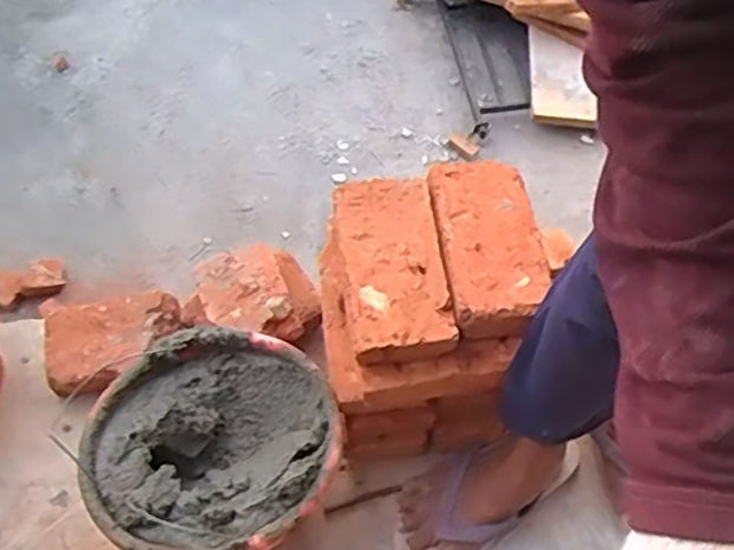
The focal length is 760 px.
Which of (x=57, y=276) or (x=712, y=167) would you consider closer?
(x=712, y=167)

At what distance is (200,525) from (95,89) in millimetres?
2385

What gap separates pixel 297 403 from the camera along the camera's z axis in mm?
787

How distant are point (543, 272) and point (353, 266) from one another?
7.30 inches

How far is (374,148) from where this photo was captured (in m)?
2.715

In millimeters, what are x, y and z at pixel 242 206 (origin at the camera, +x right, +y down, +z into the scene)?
(-418, -229, 2537)

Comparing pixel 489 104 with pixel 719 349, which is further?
pixel 489 104

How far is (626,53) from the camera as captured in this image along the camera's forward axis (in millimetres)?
302

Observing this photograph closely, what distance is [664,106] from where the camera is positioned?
30.4 cm

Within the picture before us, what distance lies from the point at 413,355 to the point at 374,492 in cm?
22.6

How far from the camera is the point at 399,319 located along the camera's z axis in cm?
70.8

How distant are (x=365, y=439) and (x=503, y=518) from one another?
0.560ft

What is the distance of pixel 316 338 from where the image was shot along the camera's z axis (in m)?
0.944

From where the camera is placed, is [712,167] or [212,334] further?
[212,334]

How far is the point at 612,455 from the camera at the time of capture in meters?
0.860

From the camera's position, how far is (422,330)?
2.314ft

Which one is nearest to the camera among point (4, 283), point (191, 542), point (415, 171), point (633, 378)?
point (633, 378)

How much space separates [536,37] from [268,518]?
8.000 feet

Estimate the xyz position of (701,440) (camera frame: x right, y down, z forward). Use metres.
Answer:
(0.138, 0.068, 0.313)

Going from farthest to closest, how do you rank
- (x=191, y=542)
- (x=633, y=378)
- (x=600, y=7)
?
(x=191, y=542), (x=633, y=378), (x=600, y=7)

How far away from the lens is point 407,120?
9.158 ft

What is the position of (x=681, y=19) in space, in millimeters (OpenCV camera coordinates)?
(120, -97, 288)

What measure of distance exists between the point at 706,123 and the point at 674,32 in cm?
3.9
